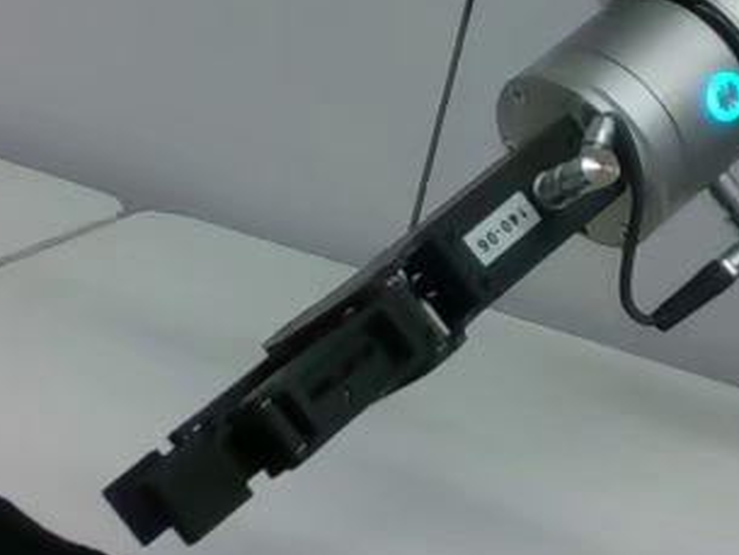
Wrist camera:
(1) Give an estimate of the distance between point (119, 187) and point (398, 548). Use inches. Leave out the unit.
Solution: 16.6
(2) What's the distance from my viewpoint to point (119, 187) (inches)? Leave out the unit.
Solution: 34.9
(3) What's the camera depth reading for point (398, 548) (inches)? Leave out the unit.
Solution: 20.8
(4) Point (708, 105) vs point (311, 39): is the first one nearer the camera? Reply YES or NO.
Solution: YES
